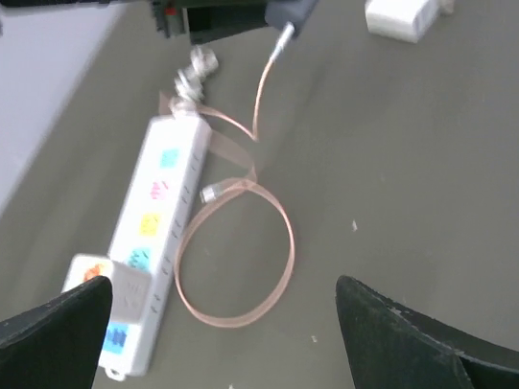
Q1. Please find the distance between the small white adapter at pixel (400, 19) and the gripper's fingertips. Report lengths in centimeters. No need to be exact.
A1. About 36 centimeters from the small white adapter at pixel (400, 19).

